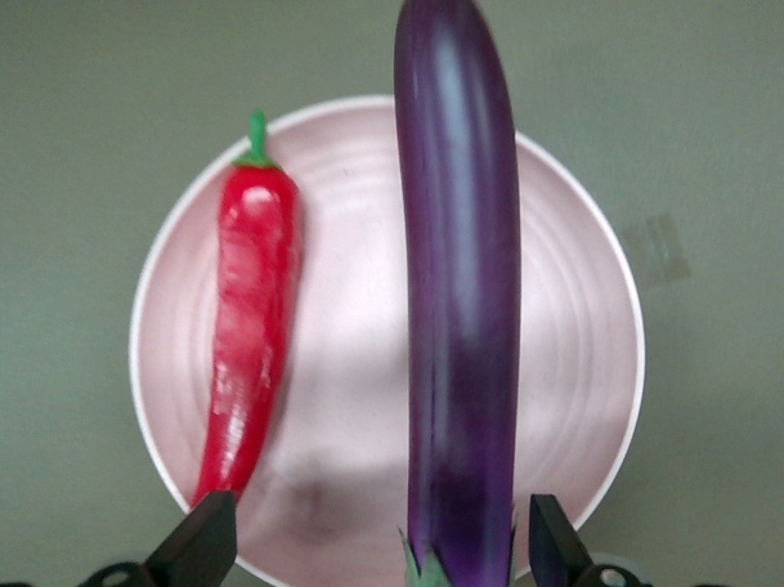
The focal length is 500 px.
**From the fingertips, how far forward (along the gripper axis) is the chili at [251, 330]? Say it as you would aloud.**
three centimetres

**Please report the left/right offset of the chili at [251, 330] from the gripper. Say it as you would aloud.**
left by five centimetres

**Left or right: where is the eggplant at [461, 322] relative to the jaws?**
right

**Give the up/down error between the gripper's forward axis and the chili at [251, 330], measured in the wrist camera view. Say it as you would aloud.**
up by five centimetres

